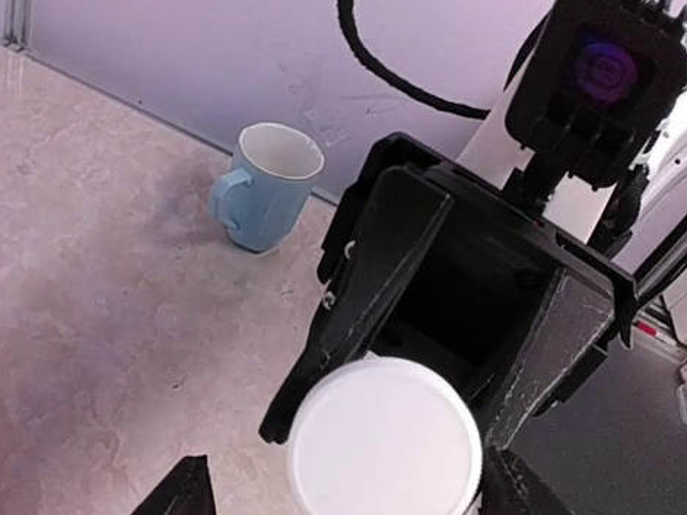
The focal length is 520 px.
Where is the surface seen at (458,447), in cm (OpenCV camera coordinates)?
(1.6, 2.6, 6.7)

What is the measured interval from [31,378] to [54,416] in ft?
0.121

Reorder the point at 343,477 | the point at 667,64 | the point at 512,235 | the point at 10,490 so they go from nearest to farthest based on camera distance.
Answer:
the point at 343,477
the point at 667,64
the point at 512,235
the point at 10,490

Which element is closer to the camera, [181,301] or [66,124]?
[181,301]

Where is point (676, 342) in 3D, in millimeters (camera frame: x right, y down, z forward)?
(531, 143, 702)

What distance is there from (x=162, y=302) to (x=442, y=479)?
0.412 metres

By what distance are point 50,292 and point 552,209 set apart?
0.403 meters

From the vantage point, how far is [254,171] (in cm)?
43.7

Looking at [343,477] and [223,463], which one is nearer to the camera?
[343,477]

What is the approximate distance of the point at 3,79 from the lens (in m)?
0.548

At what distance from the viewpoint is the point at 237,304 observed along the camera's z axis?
18.54 inches

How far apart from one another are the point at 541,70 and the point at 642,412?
0.615 metres

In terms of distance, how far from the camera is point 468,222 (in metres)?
0.145

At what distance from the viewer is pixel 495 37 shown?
522mm

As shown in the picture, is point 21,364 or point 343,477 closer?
point 343,477

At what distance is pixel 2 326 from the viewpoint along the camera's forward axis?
1.171 ft

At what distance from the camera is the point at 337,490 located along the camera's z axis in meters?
0.067

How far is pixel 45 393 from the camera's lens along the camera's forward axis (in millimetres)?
340

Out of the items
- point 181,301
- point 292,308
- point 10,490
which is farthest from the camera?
point 292,308

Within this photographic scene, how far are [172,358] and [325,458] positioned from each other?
372 mm

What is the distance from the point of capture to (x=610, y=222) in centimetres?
23.1

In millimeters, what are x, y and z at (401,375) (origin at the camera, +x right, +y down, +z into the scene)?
(8, 16, 70)

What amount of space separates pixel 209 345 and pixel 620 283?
35.3 centimetres
